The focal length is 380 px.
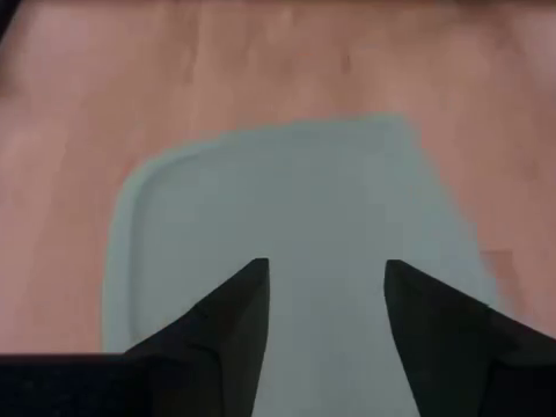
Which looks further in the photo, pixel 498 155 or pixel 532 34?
pixel 532 34

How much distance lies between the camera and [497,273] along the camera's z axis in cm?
22.3

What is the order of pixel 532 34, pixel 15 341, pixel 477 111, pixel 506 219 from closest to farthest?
pixel 15 341
pixel 506 219
pixel 477 111
pixel 532 34

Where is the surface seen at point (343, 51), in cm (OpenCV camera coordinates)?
(5.7, -13.6, 32.3)

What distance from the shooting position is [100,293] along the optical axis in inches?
8.57

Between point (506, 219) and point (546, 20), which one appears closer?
point (506, 219)

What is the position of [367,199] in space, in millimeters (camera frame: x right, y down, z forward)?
(60, -6, 250)

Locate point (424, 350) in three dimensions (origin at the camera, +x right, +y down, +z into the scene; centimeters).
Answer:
(3.2, 3.1, 7.9)

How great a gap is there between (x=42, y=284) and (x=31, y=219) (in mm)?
47

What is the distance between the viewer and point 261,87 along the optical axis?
11.85 inches

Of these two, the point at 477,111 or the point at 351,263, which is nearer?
the point at 351,263

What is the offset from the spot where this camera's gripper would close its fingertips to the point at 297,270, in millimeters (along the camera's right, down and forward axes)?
(-3, 17, 116)

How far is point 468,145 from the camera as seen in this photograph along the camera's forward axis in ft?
0.894

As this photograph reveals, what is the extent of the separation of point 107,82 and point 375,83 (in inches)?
8.49

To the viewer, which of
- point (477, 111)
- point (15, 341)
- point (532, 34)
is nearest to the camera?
point (15, 341)

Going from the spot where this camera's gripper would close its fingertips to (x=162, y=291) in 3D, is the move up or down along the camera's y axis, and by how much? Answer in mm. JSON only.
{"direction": "down", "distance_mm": 28}

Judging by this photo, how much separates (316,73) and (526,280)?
0.215 m

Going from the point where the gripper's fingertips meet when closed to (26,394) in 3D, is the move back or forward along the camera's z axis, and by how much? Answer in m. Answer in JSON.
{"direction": "back", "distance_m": 0.072}

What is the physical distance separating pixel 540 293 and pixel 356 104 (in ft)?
0.592

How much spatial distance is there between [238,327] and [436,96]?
0.288 m

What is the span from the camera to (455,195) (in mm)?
251

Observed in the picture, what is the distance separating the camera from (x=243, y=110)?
0.289 meters

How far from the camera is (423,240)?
9.22 inches

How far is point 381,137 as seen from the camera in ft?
0.906

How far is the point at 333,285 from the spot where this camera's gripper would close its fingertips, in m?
0.115

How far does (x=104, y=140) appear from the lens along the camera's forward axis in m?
0.274

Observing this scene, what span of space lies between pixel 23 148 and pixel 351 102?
241 mm
